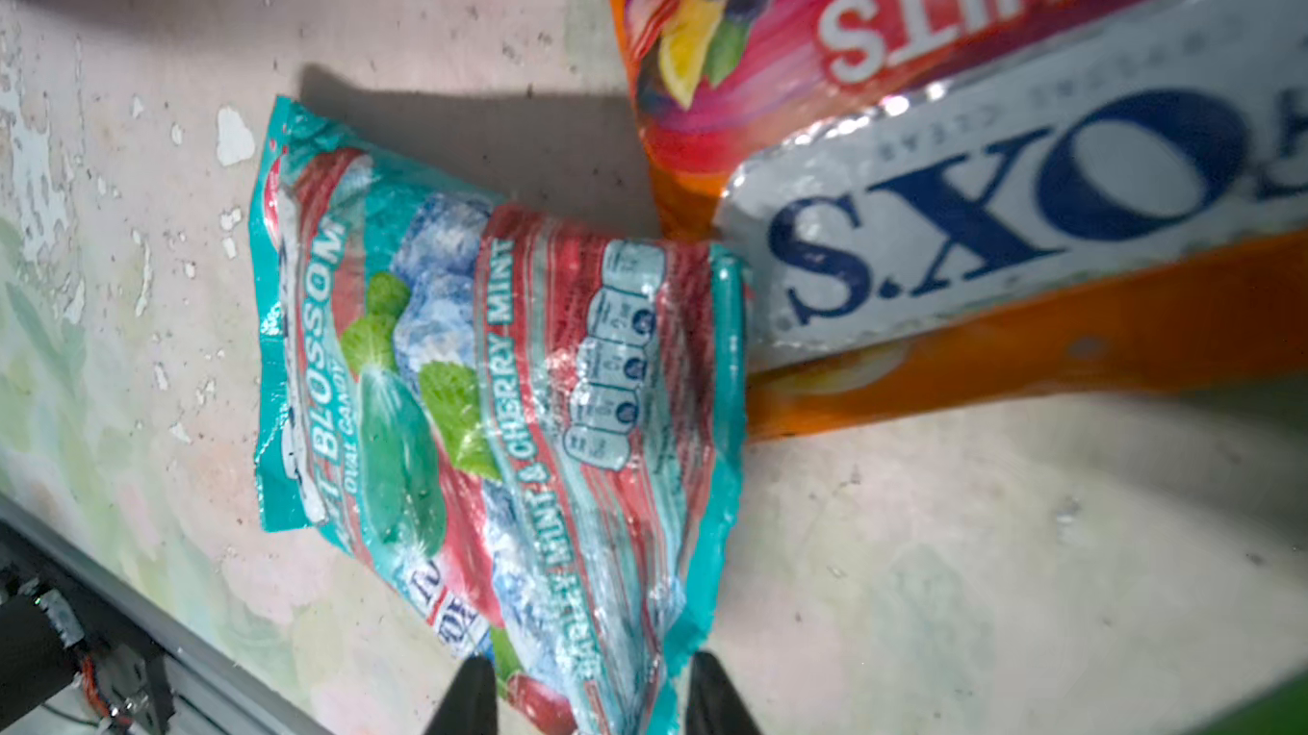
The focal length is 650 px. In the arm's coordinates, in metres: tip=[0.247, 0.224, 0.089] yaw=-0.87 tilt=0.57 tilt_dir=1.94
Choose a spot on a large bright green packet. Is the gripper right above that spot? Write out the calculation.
Large bright green packet: pixel (502, 360)
Where the gripper would land: (674, 545)
Error right in the image ~ -0.031 m
Error up in the image ~ 0.034 m
Image right, in the arm's axes = (cos(yaw), sin(yaw)) = (cos(-0.87), sin(-0.87)) = (0.645, -0.764)
Image up, in the arm's axes = (-sin(yaw), cos(yaw)) = (0.764, 0.645)
Move = error right * image right + error up * image up = -0.031 * (0.645, -0.764) + 0.034 * (0.764, 0.645) = (0.006, 0.046) m
Target = tip + move = (0.247, 0.224) + (0.006, 0.046) = (0.253, 0.270) m
Length of the move = sqrt(0.006**2 + 0.046**2) = 0.046 m
Lined up (within 0.02 m)? 0.046 >= 0.02, so no
